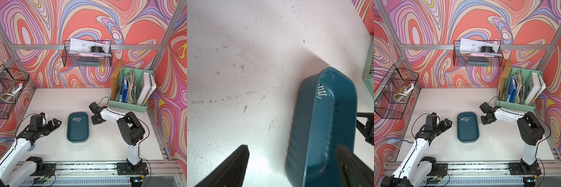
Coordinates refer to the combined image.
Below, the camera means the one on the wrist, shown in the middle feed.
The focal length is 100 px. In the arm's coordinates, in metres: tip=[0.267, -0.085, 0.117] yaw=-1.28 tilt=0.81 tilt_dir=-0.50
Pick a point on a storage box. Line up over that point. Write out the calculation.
Storage box: pixel (319, 129)
Spot straight below the gripper: (254, 126)
Gap right in the picture ≈ 0.174 m
Gap up in the picture ≈ -0.032 m
Picture right, in the arm's axes = (cos(yaw), sin(yaw)) = (cos(-1.28), sin(-1.28)) = (0.287, -0.958)
Picture up, in the arm's axes = (-sin(yaw), cos(yaw)) = (0.958, 0.287)
Move = gap right * picture right + gap up * picture up = 0.174 * (0.287, -0.958) + (-0.032) * (0.958, 0.287) = (0.019, -0.176) m
New position = tip + move = (0.267, -0.085) + (0.019, -0.176) = (0.286, -0.261) m
Length of the move = sqrt(0.019^2 + (-0.176)^2) = 0.177 m
Already lined up (within 0.02 m)? 0.177 >= 0.02, so no
